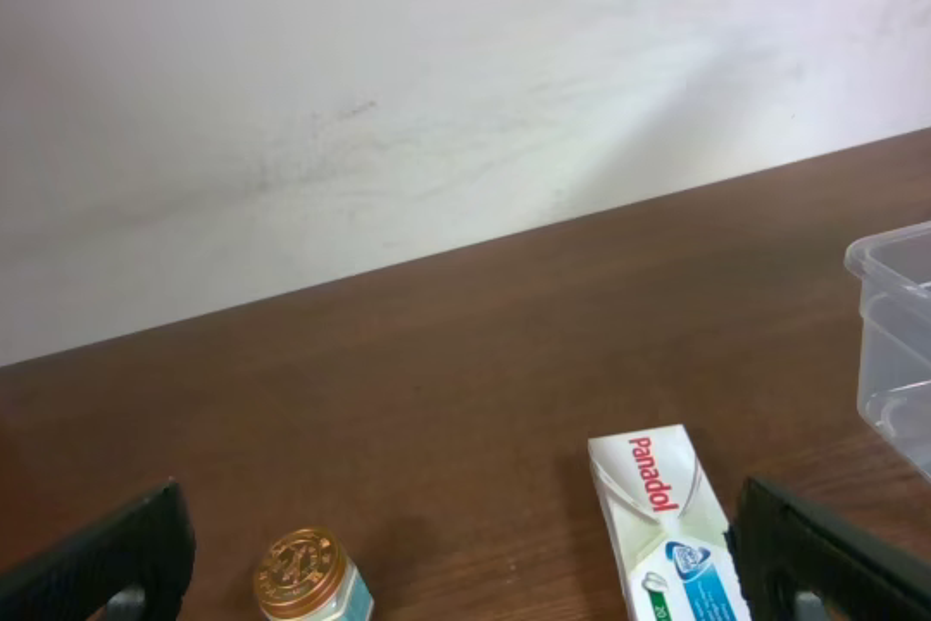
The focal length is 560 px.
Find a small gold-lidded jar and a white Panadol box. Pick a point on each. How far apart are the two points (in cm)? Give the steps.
Small gold-lidded jar: pixel (311, 587), depth ≈ 23.0 cm
White Panadol box: pixel (662, 511), depth ≈ 25.0 cm
Offset in the image plane ≈ 15.4 cm
Depth offset = 25.0 - 23.0 = 2.0 cm
Straight-line distance = sqrt(offset in the image plane^2 + depth offset^2) = sqrt(15.4^2 + 2.0^2) = 15.5 cm
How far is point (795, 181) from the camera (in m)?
0.582
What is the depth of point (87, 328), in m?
0.652
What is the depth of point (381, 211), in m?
0.614
